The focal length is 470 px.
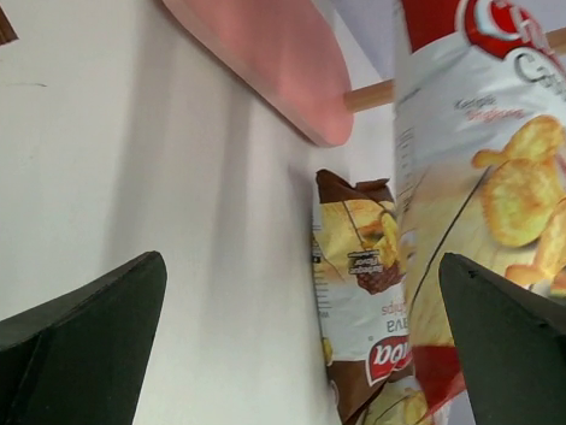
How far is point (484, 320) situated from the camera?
0.373 ft

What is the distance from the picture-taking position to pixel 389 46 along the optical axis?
82.7 centimetres

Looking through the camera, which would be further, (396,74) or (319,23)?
(319,23)

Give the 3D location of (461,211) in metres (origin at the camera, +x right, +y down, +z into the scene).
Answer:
(0.093, -0.001, 0.239)

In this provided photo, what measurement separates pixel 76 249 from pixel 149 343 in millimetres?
176

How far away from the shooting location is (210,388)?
37.3 centimetres

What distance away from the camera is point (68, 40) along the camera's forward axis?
1.011 ft

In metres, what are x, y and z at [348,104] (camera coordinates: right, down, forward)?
(0.091, -0.149, 0.641)

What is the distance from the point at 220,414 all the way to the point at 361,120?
0.529 m

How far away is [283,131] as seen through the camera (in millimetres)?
533

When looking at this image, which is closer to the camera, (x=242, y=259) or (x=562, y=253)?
(x=562, y=253)

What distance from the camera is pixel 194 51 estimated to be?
1.368ft

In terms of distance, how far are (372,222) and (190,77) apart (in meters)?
0.252

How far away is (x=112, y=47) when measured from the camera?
13.31 inches

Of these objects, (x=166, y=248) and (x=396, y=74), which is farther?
(x=166, y=248)

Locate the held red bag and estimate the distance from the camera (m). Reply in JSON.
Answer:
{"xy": [490, 154], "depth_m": 0.241}

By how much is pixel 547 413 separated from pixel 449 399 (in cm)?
14.2

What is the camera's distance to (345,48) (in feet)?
2.466
